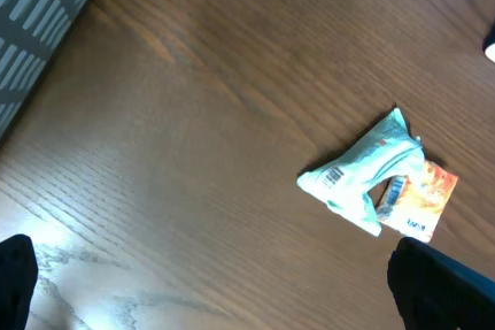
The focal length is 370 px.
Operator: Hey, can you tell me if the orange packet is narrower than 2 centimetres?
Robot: Nope
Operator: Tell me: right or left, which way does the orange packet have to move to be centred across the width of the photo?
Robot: Left
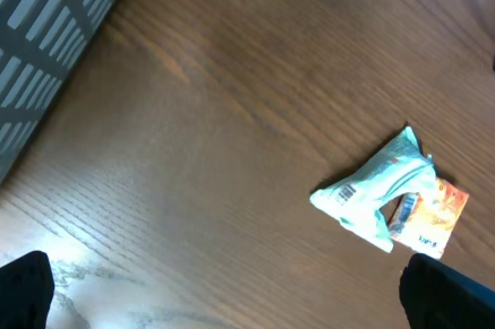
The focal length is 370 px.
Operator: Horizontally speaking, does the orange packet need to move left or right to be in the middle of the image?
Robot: Left
